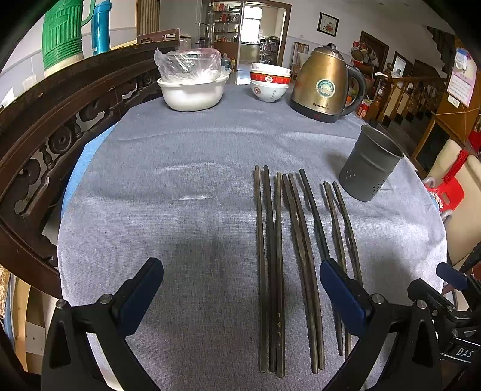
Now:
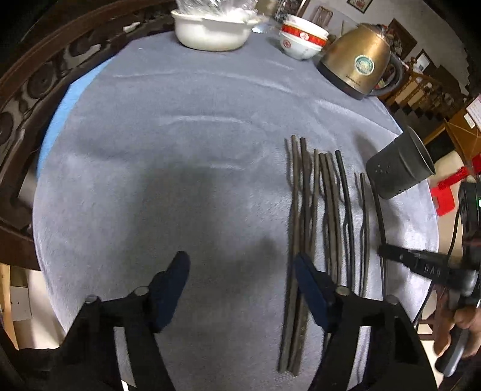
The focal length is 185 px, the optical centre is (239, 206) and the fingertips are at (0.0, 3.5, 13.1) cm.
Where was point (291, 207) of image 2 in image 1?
[256, 221]
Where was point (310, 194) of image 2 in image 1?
[273, 208]
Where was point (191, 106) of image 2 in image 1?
[177, 158]
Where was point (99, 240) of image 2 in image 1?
[108, 255]
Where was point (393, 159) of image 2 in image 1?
[357, 161]
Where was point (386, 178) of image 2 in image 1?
[356, 181]
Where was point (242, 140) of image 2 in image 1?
[215, 177]
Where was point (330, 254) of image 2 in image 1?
[299, 255]
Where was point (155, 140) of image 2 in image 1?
[150, 185]
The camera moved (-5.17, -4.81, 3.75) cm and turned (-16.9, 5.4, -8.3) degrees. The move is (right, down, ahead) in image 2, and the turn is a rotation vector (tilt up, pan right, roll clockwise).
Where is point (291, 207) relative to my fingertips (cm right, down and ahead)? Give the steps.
Same point in image 1: (256, 221)
Lens distortion: small
With the camera's turn undone = (256, 221) rotated by (16.9, -5.4, 8.3) degrees = (240, 167)
Parallax in x = 240 - 291 = -51 px
Pixels from centre = 240 - 239 = 1 px
Depth = (focal length · move right - pixels from centre · move ahead) / parallax = (185 · (-5.17) - 1 · 3.75) / (-51) = (-956.45 - 3.75) / (-51) = -960.2 / (-51) = 18.8 cm
Right of the camera ≈ 5.4 cm
Down from the camera ≈ 0.2 cm
Offset = (right, down, depth) - fingertips = (5.4, 0.2, 18.8) - (0.0, 3.5, 13.1) = (5.4, -3.3, 5.7) cm
Between the fingers? no
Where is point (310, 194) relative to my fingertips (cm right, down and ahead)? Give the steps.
Same point in image 1: (273, 208)
Lens distortion: small
With the camera's turn undone = (273, 208) rotated by (16.9, -5.4, 8.3) degrees = (259, 156)
Parallax in x = 259 - 310 = -51 px
Pixels from centre = 259 - 239 = 20 px
Depth = (focal length · move right - pixels from centre · move ahead) / parallax = (185 · (-5.17) - 20 · 3.75) / (-51) = (-956.45 - 75) / (-51) = -1031.45 / (-51) = 20.2 cm
Right of the camera ≈ 8.2 cm
Down from the camera ≈ -1.3 cm
Offset = (right, down, depth) - fingertips = (8.2, -1.3, 20.2) - (0.0, 3.5, 13.1) = (8.2, -4.8, 7.1) cm
Between the fingers? no
